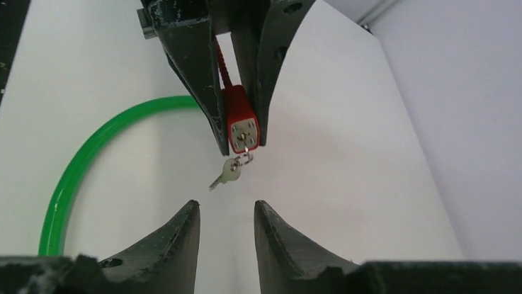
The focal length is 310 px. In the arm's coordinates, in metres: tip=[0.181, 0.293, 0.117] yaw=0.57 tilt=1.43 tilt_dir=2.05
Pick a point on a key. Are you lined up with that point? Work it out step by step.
Key: pixel (231, 168)
Where the gripper would land if it went straight down: (146, 255)
Error right in the image ≈ 0.021 m
Error up in the image ≈ 0.041 m
Image right, in the arm's axes = (cos(yaw), sin(yaw)) = (cos(0.57), sin(0.57)) = (0.842, 0.540)
Image up, in the arm's axes = (-sin(yaw), cos(yaw)) = (-0.540, 0.842)
Move = error right · image right + error up · image up = 0.021 · (0.842, 0.540) + 0.041 · (-0.540, 0.842) = (-0.004, 0.046) m
Goal = tip + move = (0.181, 0.293) + (-0.004, 0.046) = (0.177, 0.339) m
Distance to move = √((-0.004)² + 0.046²) = 0.046 m
Lined up (within 0.02 m)? 0.046 ≥ 0.02, so no
